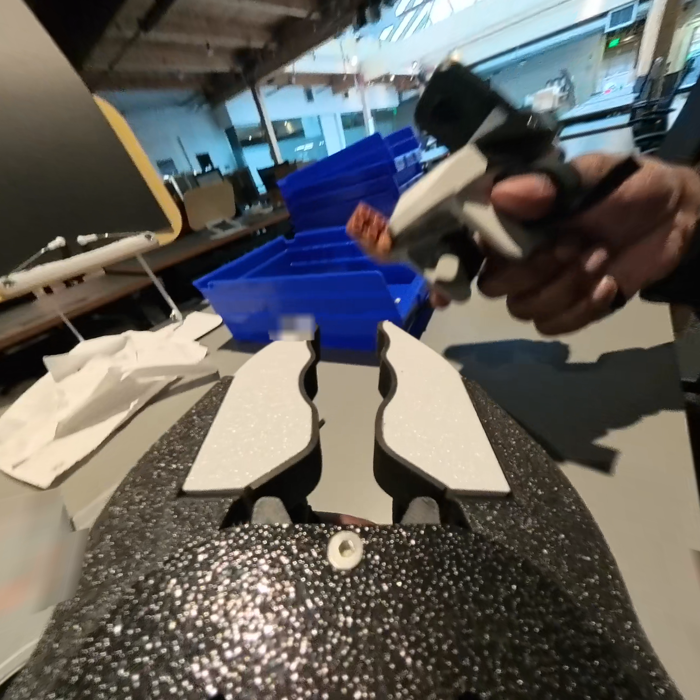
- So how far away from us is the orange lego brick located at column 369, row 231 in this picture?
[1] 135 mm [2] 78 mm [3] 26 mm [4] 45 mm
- [1] 135 mm
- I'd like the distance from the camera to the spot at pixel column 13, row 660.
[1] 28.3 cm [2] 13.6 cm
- [2] 13.6 cm
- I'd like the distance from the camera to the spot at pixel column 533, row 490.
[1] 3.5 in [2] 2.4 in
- [2] 2.4 in
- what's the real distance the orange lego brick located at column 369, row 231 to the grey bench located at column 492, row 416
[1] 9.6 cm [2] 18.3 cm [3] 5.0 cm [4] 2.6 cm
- [1] 9.6 cm
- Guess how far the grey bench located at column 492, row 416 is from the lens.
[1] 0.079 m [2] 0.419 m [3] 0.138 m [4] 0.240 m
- [1] 0.079 m
